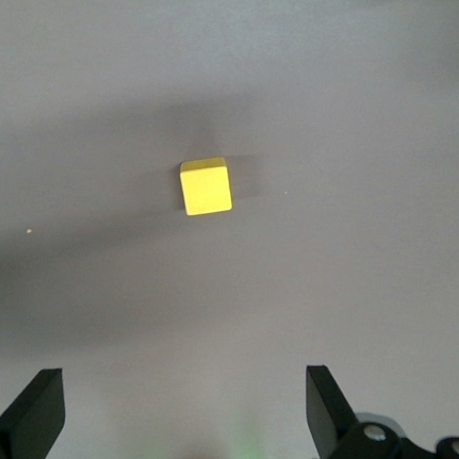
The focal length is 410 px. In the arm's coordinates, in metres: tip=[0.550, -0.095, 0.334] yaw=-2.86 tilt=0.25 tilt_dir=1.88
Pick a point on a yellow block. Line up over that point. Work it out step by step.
Yellow block: at (207, 185)
Spot straight below the gripper: (197, 182)
Error right in the picture ~ 0.011 m
Error up in the picture ~ -0.003 m
Picture right, in the arm's axes = (cos(yaw), sin(yaw)) = (cos(-2.86), sin(-2.86)) = (-0.961, -0.278)
Picture up, in the arm's axes = (-sin(yaw), cos(yaw)) = (0.278, -0.961)
Move = error right * picture right + error up * picture up = 0.011 * (-0.961, -0.278) + (-0.003) * (0.278, -0.961) = (-0.011, 0.000) m
Target = tip + move = (0.550, -0.095) + (-0.011, 0.000) = (0.539, -0.095) m
Distance to move = sqrt((-0.011)**2 + 0.000**2) = 0.011 m
Lined up before moving (within 0.02 m)? 0.011 < 0.02, so yes
